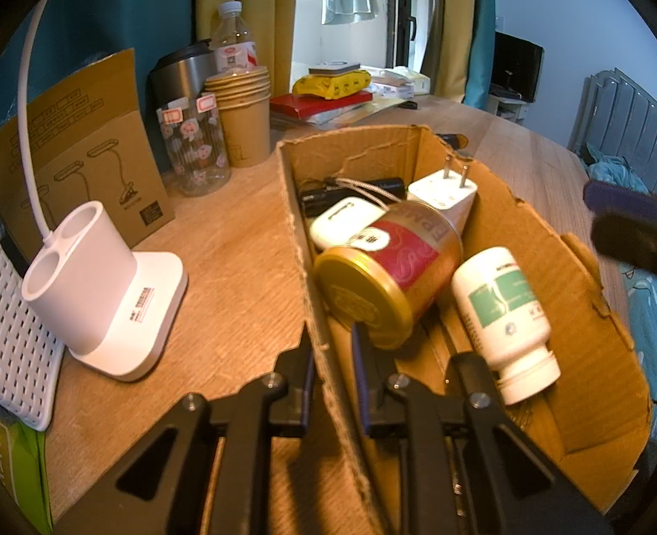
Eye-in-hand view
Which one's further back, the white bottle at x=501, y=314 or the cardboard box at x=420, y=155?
the cardboard box
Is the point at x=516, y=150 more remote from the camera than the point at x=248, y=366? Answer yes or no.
yes
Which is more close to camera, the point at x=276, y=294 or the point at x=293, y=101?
the point at x=276, y=294
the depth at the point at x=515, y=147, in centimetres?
34.6 cm
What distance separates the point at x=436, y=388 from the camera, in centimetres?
11.9 cm
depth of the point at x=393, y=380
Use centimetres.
7.8 cm
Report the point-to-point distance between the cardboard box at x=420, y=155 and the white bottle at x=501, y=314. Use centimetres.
15.5 cm
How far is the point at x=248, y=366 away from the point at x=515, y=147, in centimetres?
50.9 cm
